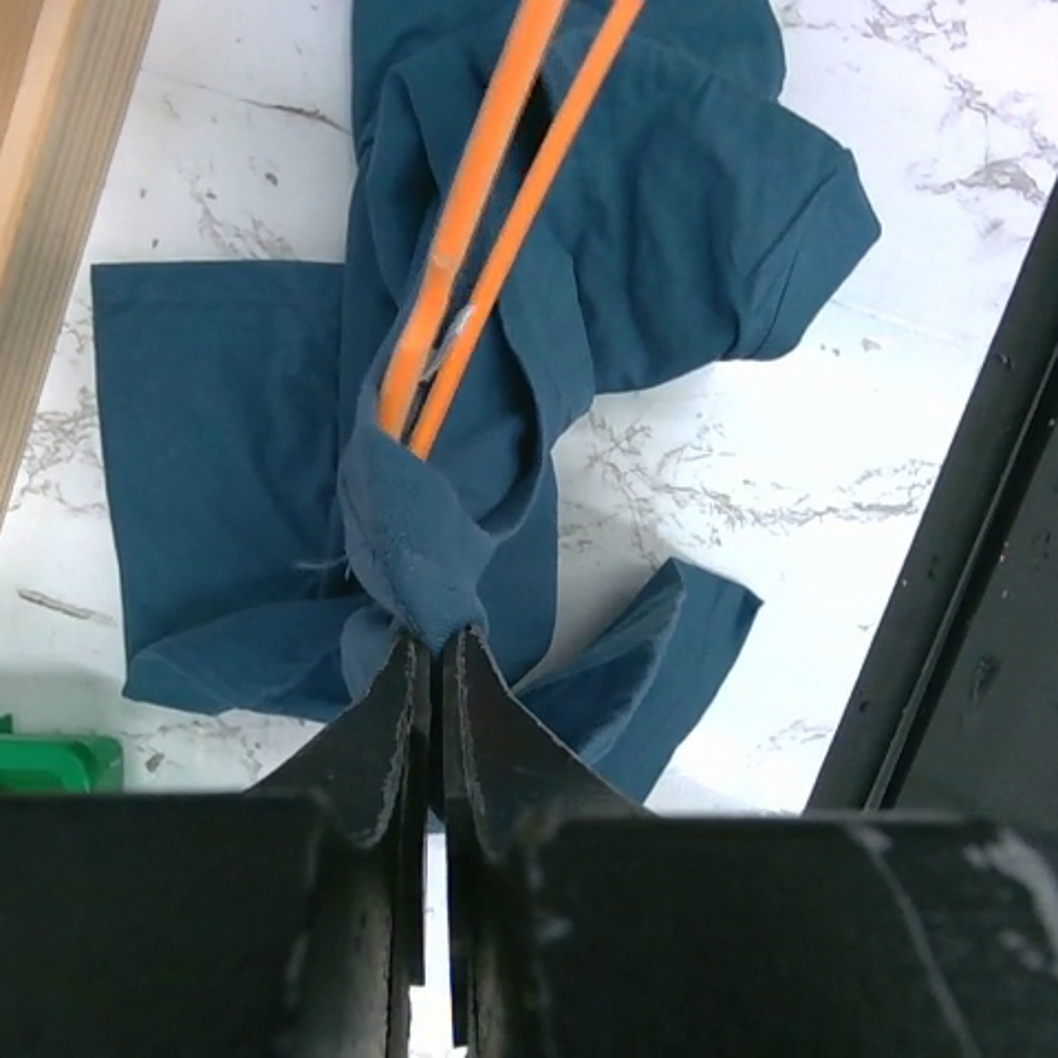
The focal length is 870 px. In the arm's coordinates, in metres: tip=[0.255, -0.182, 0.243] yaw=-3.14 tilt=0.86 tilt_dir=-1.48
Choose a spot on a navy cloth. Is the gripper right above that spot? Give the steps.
Navy cloth: pixel (283, 534)
Spot straight below the gripper: (497, 571)
Gap right in the picture ≈ -0.097 m
Gap up in the picture ≈ 0.014 m
Picture right, in the arm's axes = (cos(yaw), sin(yaw)) = (cos(-3.14), sin(-3.14)) = (-1.000, -0.002)
Picture up, in the arm's axes = (-sin(yaw), cos(yaw)) = (0.002, -1.000)
Move = gap right × picture right + gap up × picture up = -0.097 × (-1.000, -0.002) + 0.014 × (0.002, -1.000) = (0.097, -0.014) m
Goal = tip + move = (0.255, -0.182) + (0.097, -0.014) = (0.352, -0.196) m
Length of the move = √(0.097² + (-0.014)²) = 0.098 m
Lined up (within 0.02 m)? 0.098 ≥ 0.02, so no
